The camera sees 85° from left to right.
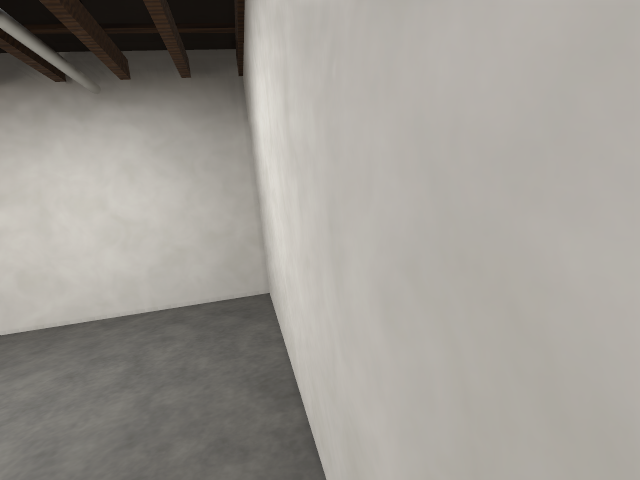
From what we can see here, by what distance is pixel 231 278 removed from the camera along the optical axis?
4.225m

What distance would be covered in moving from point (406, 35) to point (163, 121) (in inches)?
160.11

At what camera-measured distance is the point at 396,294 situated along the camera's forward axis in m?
0.503

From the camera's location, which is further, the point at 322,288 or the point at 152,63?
the point at 152,63

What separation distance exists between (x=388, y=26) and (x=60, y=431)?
8.452 feet

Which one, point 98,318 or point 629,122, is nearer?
point 629,122

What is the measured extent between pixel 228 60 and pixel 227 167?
117.8 cm

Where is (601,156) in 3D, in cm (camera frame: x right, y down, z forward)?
(15.8, -4.7, 19.7)

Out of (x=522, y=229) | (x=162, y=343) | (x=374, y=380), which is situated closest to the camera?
(x=522, y=229)

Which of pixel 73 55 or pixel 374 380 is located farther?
pixel 73 55

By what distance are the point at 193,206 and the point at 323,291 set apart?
11.128 ft

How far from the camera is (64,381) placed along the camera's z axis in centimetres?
257.7

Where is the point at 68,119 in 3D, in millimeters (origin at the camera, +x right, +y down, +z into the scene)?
(-2621, -1256, 3663)

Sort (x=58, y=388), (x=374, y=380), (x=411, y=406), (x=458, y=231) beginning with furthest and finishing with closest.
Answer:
(x=58, y=388) → (x=374, y=380) → (x=411, y=406) → (x=458, y=231)

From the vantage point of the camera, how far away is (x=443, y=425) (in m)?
0.416

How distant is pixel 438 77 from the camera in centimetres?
33.7

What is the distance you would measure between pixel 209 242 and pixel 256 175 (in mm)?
993

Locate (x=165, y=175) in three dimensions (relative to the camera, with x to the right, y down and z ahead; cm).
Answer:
(-172.8, -72.1, 393.0)

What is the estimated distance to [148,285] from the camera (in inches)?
158.59

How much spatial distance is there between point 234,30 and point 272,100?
2300 mm

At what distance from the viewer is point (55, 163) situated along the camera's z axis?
368.4cm

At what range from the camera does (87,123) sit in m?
3.705

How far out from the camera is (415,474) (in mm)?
520
